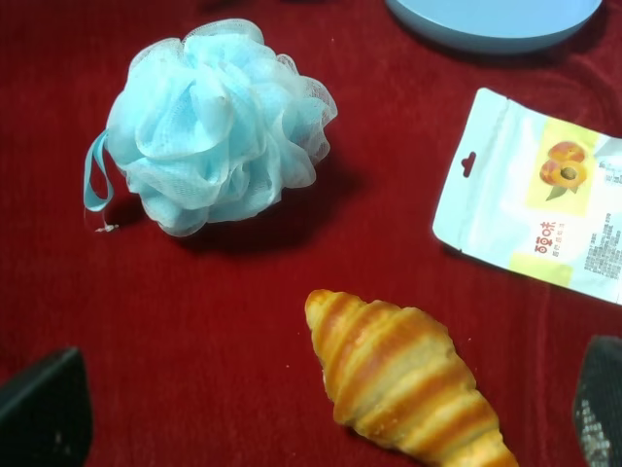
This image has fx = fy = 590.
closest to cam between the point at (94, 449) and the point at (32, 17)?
The point at (94, 449).
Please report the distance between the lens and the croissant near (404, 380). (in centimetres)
32.0 centimetres.
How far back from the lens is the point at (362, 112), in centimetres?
48.6 centimetres.
